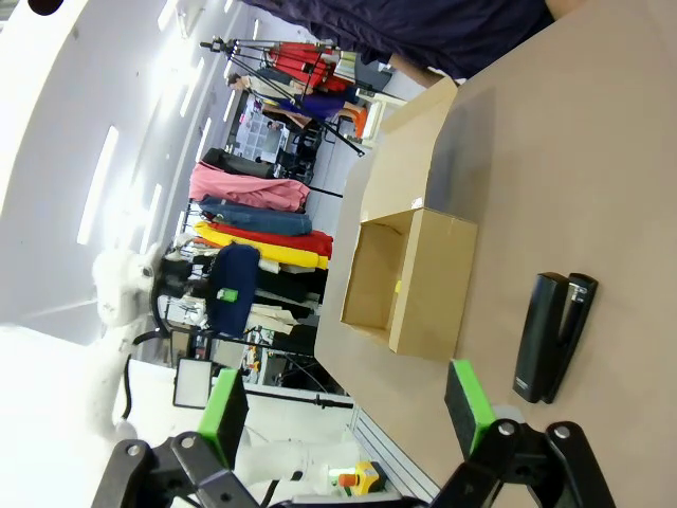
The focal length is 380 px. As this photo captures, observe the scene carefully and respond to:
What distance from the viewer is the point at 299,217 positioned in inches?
85.94

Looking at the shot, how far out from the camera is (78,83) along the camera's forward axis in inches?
81.25

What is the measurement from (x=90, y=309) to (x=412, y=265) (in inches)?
159.33

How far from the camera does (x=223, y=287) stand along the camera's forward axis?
825mm

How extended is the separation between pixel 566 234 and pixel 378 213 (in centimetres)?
32.5

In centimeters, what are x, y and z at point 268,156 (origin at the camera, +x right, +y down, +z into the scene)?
(-117.7, -175.6, 609.5)

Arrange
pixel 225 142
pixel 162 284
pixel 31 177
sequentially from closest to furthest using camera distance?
pixel 162 284 < pixel 31 177 < pixel 225 142

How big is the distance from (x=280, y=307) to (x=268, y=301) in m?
0.080

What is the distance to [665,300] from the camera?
8.21 inches

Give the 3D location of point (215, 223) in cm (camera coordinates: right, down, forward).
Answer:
(-69.6, -21.7, 206.7)

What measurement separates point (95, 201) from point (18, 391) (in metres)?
2.363

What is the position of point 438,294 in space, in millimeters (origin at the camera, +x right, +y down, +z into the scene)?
(122, 40, 460)

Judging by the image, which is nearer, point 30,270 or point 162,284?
point 162,284

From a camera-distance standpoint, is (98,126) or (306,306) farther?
(98,126)

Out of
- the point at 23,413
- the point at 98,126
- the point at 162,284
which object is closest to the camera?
the point at 162,284

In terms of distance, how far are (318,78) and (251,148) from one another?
2.501m

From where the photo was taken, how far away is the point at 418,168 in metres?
0.493

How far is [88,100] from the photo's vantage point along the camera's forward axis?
2310 millimetres

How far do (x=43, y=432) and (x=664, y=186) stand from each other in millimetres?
1724

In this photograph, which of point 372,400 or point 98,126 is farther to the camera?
point 98,126

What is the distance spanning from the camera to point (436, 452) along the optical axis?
44.7cm

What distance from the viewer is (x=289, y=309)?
6.948ft

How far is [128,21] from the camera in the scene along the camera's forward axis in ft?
7.940
